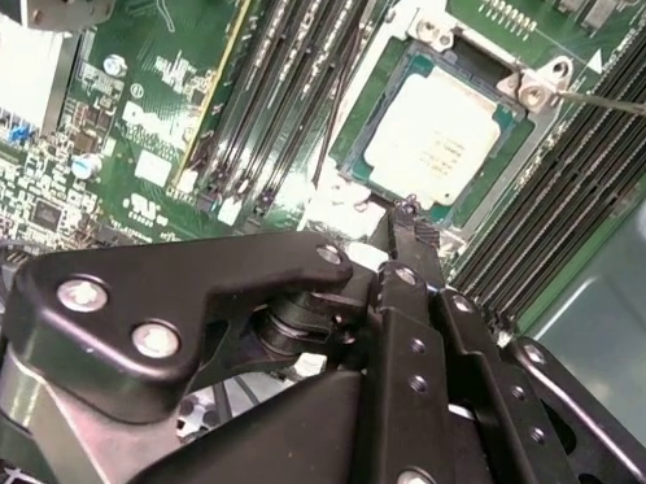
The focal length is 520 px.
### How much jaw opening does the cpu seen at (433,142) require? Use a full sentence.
Measured across, the cpu seen at (433,142) comes to 4.3 centimetres.

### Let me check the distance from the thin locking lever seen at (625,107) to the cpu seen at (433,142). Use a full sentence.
The segment joining the thin locking lever seen at (625,107) and the cpu seen at (433,142) has a length of 6.9 centimetres.

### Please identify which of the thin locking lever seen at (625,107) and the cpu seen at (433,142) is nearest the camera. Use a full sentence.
In this photo, of the thin locking lever seen at (625,107) and the cpu seen at (433,142), the one closer to the camera is the thin locking lever.

